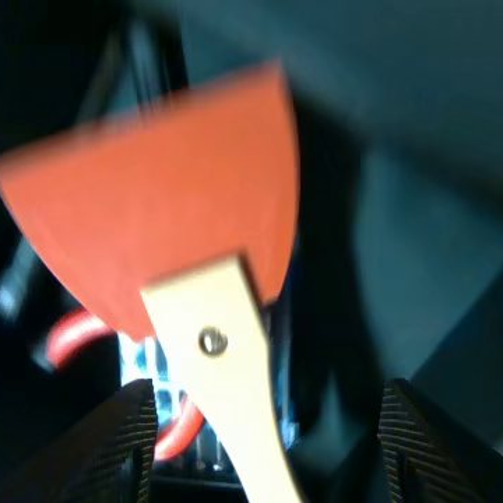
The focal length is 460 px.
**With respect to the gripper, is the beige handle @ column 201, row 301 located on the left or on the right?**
left

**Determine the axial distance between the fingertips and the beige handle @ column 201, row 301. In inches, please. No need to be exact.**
2

